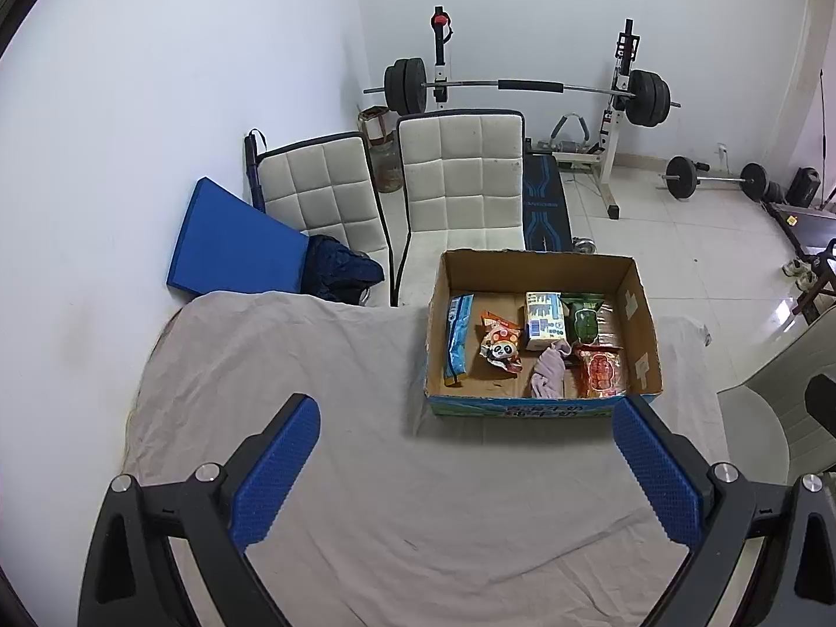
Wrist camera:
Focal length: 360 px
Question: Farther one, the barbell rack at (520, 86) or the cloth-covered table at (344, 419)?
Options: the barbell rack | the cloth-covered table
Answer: the barbell rack

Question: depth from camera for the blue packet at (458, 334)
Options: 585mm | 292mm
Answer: 585mm

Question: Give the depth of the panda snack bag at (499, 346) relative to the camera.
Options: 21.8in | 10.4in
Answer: 21.8in

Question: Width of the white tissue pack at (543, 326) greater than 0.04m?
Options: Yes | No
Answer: Yes

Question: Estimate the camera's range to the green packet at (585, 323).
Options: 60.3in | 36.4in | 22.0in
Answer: 22.0in

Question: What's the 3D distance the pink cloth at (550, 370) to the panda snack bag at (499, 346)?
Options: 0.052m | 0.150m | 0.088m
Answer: 0.088m

